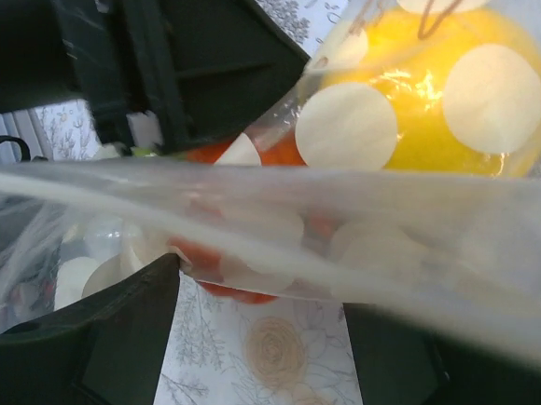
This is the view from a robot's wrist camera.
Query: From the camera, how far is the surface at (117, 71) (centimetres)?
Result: 9.6 cm
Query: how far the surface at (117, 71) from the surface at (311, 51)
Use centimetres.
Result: 14.3 cm
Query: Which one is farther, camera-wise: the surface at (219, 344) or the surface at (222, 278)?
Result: the surface at (219, 344)
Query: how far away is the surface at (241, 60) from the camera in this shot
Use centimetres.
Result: 13.5 cm
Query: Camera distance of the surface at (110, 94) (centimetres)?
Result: 9.6 cm
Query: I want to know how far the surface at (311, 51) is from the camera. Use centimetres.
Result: 21.2 cm
